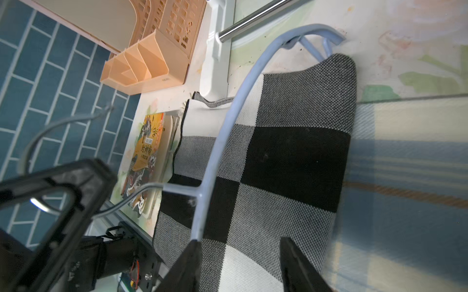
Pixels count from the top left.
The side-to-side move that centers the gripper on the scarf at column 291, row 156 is 6.5 cm right.
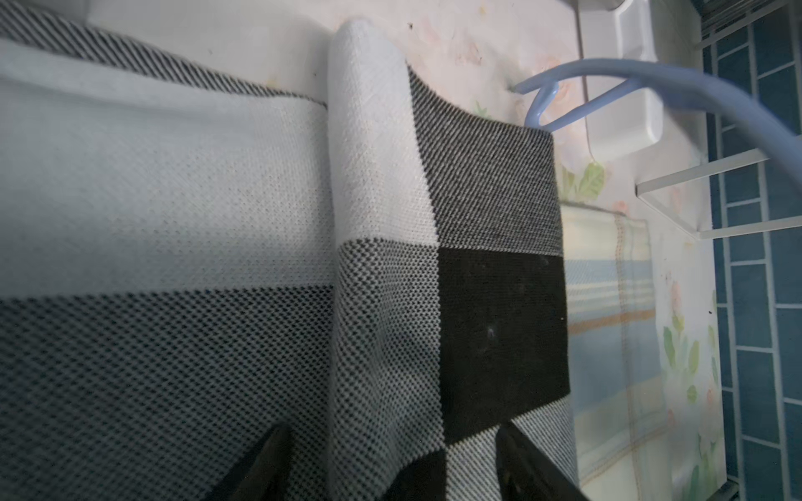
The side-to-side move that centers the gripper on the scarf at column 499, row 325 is 5.3 cm right.
